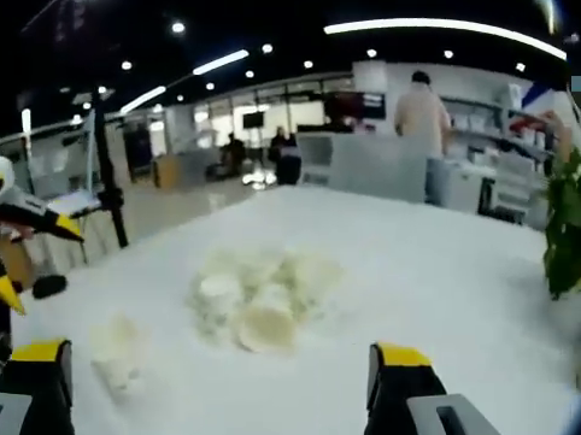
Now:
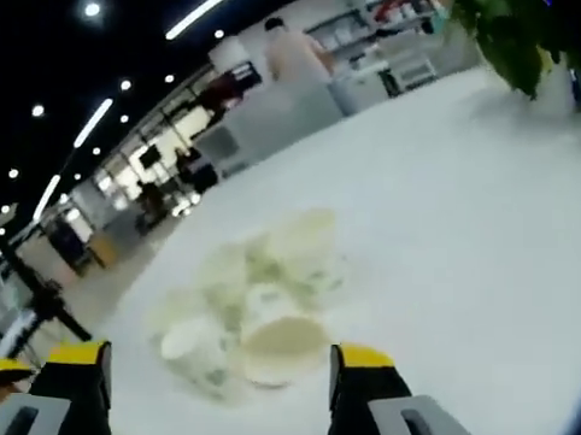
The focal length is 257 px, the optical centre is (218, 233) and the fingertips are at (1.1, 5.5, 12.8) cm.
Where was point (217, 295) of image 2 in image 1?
[247, 275]
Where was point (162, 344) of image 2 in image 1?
[202, 282]
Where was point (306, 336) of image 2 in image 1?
[282, 333]
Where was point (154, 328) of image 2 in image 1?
[198, 269]
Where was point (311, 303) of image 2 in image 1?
[298, 316]
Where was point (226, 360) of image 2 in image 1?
[232, 315]
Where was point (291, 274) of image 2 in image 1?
[299, 291]
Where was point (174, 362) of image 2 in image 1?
[202, 297]
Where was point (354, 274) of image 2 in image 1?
[338, 317]
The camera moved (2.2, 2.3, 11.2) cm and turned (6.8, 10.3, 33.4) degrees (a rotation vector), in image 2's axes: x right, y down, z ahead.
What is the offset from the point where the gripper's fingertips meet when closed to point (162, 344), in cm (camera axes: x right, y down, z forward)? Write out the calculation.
Match in image 1: (202, 282)
Lens distortion: too large to triangulate
Depth by eye ≈ 20.7 cm
Right of the camera ≈ -4.9 cm
Down from the camera ≈ 9.7 cm
From the fingertips = (right, down, depth) − fingertips = (-4.9, 9.7, 20.7) − (1.1, 5.5, 12.8) = (-6.0, 4.2, 7.9) cm
Between the fingers? no
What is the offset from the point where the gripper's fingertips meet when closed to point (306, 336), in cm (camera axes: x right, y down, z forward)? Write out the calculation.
Match in image 1: (282, 333)
Lens distortion: too large to triangulate
Depth by eye ≈ 18.0 cm
Right of the camera ≈ 6.9 cm
Down from the camera ≈ 8.1 cm
From the fingertips = (right, down, depth) − fingertips = (6.9, 8.1, 18.0) − (1.1, 5.5, 12.8) = (5.8, 2.6, 5.2) cm
Between the fingers? no
